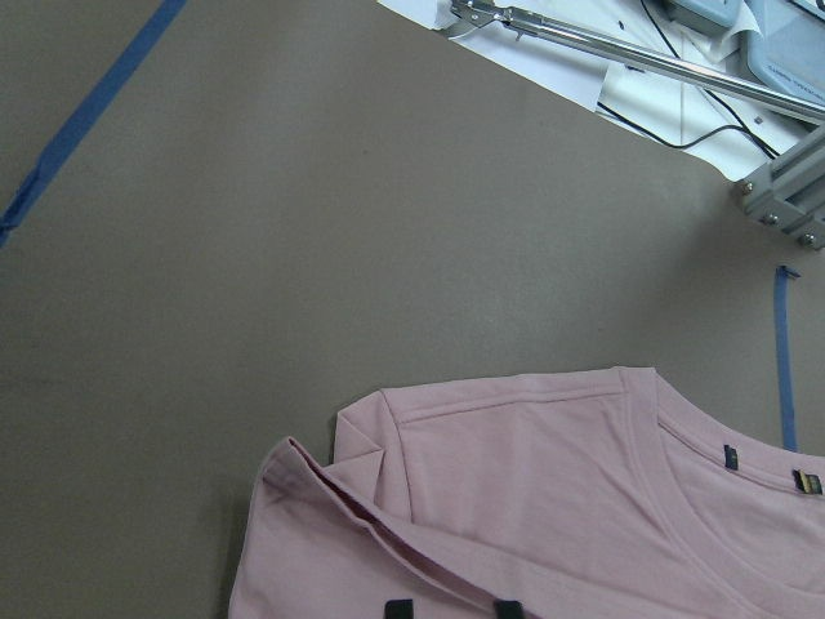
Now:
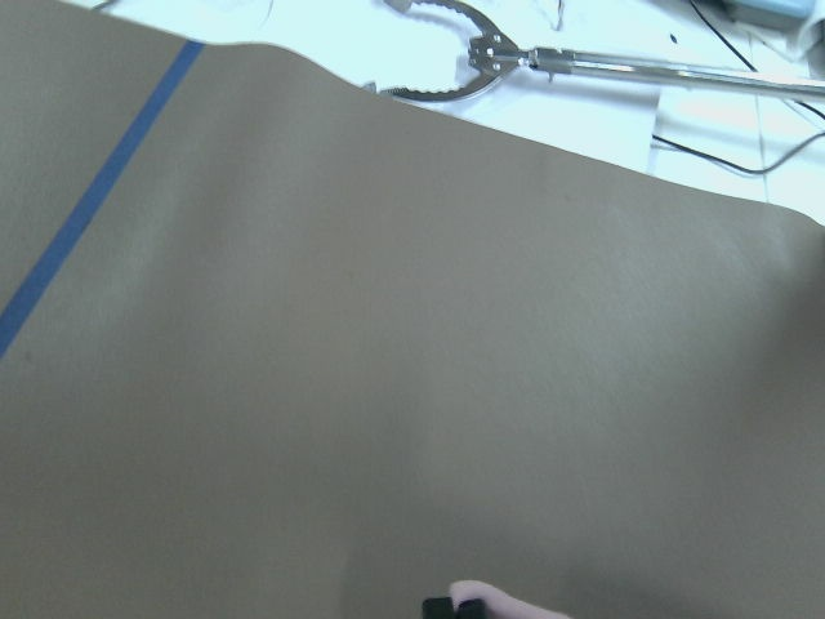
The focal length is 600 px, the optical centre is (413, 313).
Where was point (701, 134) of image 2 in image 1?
[636, 109]
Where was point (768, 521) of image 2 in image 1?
[669, 379]
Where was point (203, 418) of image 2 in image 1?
[242, 242]
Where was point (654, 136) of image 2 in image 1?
[599, 103]
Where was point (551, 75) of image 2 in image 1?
[519, 34]
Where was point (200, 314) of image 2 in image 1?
[238, 160]
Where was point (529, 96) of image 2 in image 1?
[498, 49]
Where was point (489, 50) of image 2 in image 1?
[469, 2]
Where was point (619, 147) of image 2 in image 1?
hidden
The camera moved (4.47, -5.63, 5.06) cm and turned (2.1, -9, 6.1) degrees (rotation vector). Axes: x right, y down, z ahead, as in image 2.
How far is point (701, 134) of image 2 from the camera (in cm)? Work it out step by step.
In image 1: (636, 109)
Lens distortion: small
Without the rotation = (636, 109) rotated by (-2.1, 9, -6.1) degrees = (723, 91)
Disparity in y = 91 - 134 = -43 px
Pixels from centre = 91 - 313 = -222 px
Depth = (focal length * move down - pixels from centre * move ahead) / disparity = (600 * (-5.63) - (-222) * 5.06) / (-43) = (-3378 - (-1123.32)) / (-43) = -2254.68 / (-43) = 52.4 cm
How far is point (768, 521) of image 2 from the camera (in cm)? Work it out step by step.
In image 1: (669, 379)
Lens distortion: small
Without the rotation = (669, 379) rotated by (-2.1, 9, -6.1) degrees = (798, 373)
Disparity in y = 373 - 521 = -148 px
Pixels from centre = 373 - 313 = 60 px
Depth = (focal length * move down - pixels from centre * move ahead) / disparity = (600 * (-5.63) - 60 * 5.06) / (-148) = (-3378 - 303.6) / (-148) = -3681.6 / (-148) = 24.9 cm
